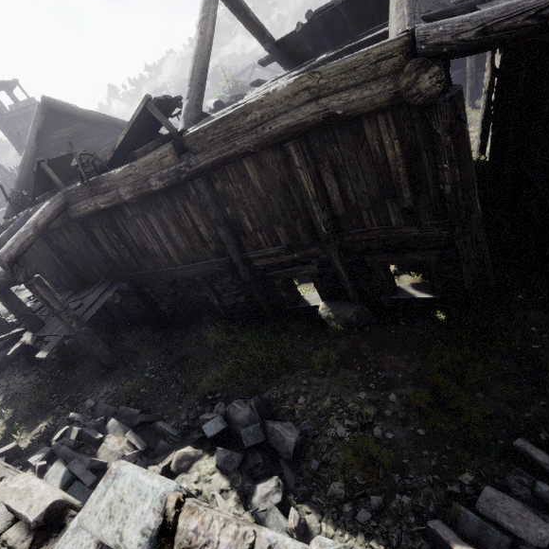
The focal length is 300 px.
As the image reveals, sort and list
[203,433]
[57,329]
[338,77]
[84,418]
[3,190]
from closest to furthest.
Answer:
[338,77]
[203,433]
[84,418]
[57,329]
[3,190]

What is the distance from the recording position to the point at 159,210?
776cm

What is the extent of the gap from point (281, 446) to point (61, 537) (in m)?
3.28

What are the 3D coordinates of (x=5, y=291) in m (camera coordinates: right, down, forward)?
(-8.05, 0.50, 9.03)

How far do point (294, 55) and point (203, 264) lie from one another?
30.3ft

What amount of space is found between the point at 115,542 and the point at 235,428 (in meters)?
4.62

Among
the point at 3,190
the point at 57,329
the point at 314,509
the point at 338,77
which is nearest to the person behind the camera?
the point at 314,509

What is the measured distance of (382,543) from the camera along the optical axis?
3.84 metres

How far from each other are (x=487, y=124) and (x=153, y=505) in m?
15.3

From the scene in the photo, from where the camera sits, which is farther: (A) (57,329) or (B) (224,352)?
(A) (57,329)

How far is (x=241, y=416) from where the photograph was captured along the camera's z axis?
556cm

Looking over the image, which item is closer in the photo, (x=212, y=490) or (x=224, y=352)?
(x=212, y=490)

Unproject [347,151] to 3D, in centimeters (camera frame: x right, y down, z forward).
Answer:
(128, -214, 532)

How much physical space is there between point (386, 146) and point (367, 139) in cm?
33

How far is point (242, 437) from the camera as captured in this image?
5181 mm

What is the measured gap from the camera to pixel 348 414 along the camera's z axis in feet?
17.6

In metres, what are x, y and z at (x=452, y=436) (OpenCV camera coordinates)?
(2.70, 2.46, 4.56)

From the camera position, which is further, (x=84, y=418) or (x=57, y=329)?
(x=57, y=329)

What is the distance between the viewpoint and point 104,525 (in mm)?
1329

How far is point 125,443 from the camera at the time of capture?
622 centimetres

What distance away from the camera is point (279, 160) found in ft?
19.2

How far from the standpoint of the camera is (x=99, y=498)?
1.45 m

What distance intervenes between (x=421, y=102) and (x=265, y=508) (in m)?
6.20
